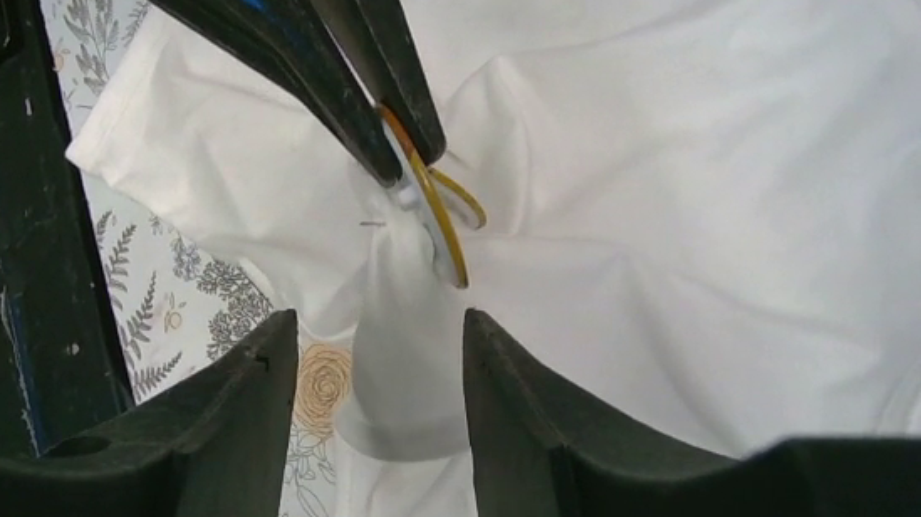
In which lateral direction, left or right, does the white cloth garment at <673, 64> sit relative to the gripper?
right
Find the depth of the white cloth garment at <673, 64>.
0.226 m
